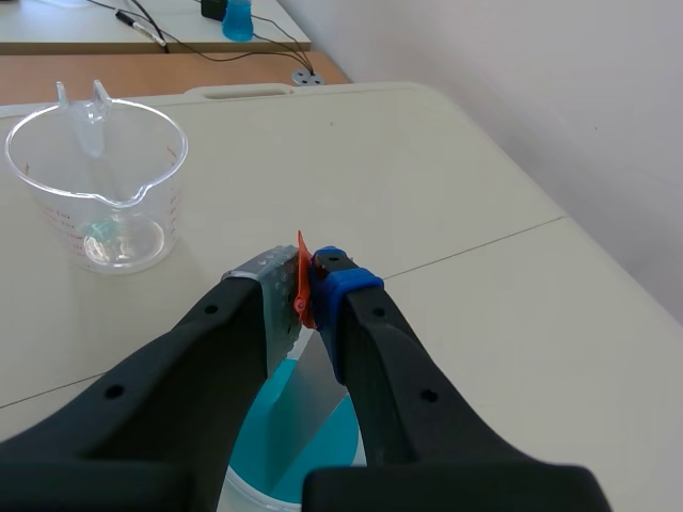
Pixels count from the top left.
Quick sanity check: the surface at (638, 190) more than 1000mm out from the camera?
No
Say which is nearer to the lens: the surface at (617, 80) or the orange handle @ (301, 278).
The orange handle @ (301, 278)
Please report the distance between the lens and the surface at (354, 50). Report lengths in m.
0.92m
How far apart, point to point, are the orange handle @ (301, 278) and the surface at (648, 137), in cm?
55cm
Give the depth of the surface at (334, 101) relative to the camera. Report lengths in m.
0.48m
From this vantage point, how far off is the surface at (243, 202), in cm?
35cm
